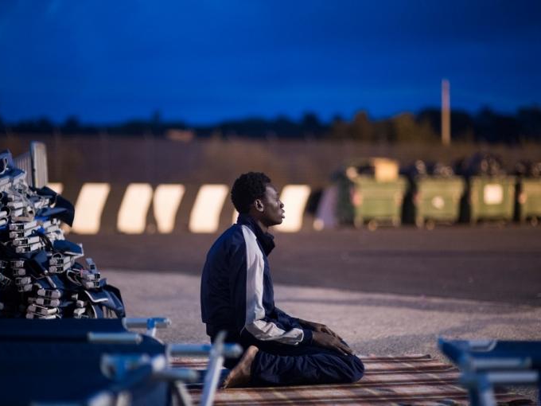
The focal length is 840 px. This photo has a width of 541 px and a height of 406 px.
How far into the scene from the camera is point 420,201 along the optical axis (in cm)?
2721

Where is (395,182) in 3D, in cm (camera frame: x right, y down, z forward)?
(396, -64, 2671)

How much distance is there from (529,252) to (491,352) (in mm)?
13844

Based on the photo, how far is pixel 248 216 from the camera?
5.74 metres

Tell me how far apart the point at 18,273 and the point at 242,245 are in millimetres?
1963

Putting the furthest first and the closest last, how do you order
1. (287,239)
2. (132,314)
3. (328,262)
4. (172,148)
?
1. (172,148)
2. (287,239)
3. (328,262)
4. (132,314)

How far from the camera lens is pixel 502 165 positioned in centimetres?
2954

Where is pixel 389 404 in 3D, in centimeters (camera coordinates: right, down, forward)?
(74, 126, 524)

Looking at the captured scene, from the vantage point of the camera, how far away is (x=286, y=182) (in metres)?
32.1

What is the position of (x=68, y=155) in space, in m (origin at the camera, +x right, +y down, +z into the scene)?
(-7.12, -1.67, 29.70)

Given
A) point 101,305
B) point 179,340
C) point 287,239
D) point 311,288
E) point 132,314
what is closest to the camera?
point 101,305

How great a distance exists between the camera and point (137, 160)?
103 ft

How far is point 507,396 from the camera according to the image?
5.54 metres

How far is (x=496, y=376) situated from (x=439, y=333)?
16.6 ft

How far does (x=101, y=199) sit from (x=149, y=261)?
7.41m

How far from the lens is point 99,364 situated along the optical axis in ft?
12.2

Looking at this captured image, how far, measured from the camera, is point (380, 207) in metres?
26.7

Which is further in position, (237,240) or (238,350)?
(237,240)

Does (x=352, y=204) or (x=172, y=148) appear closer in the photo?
(x=352, y=204)

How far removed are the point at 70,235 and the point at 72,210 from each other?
13.7 meters

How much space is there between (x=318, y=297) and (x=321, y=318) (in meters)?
1.55

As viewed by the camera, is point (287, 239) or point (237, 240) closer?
point (237, 240)

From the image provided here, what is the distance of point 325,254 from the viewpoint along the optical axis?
664 inches
